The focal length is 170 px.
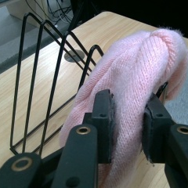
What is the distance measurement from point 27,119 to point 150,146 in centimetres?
17.4

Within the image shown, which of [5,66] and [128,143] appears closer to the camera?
[128,143]

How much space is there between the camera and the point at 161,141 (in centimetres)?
7.5

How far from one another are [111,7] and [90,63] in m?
1.262

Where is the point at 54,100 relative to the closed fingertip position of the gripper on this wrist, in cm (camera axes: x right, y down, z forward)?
(-9.2, 0.6, 21.4)

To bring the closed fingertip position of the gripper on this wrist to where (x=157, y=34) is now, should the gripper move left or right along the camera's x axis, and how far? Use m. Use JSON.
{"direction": "right", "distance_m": 0.025}

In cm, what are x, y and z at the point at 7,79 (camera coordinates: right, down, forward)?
(-17.9, -3.0, 36.5)

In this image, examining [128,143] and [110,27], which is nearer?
[128,143]

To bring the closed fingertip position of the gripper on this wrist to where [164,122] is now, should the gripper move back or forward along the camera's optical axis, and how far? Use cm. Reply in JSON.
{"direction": "back", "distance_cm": 3.8}

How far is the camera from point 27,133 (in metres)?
0.281

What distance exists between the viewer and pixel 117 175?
0.085 metres

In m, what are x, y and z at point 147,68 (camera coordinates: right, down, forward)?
(0.029, -0.013, 0.088)

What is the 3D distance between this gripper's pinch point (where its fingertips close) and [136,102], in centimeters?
2.6

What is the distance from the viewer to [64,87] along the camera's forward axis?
346 millimetres

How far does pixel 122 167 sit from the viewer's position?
84mm

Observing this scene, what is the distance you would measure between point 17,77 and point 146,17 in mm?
1331

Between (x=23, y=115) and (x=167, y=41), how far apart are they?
0.891 feet

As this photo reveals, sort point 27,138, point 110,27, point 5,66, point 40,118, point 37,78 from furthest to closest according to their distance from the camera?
point 5,66, point 110,27, point 37,78, point 40,118, point 27,138

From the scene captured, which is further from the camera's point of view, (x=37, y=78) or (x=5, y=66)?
(x=5, y=66)

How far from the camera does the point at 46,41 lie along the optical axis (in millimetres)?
1473

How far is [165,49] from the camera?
0.109m

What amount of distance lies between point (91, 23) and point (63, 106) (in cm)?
30.5

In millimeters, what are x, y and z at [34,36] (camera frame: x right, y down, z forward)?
(-518, -508, 1529)

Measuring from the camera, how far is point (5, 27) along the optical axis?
1619 mm

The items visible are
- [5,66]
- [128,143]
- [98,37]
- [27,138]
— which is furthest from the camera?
[5,66]

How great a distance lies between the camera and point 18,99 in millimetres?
329

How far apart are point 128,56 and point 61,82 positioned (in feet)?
0.883
